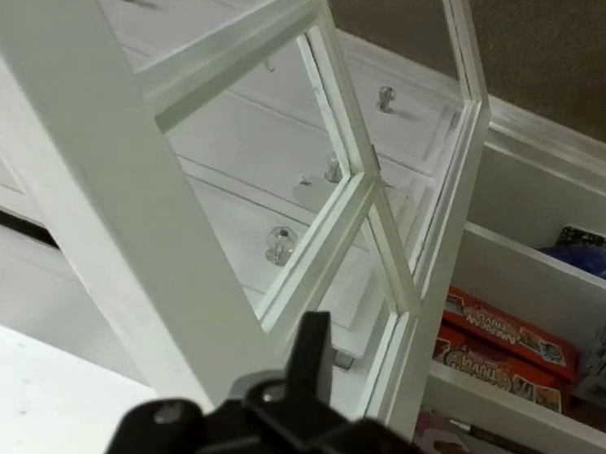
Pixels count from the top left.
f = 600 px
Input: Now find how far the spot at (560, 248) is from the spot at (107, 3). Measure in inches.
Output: 35 in
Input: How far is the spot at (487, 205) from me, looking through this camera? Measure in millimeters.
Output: 1133 mm
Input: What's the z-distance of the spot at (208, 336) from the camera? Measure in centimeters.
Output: 25 cm
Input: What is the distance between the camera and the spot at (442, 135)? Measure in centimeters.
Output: 90 cm
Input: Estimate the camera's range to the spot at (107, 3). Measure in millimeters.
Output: 963 mm
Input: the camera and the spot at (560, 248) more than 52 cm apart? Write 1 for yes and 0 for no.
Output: 1
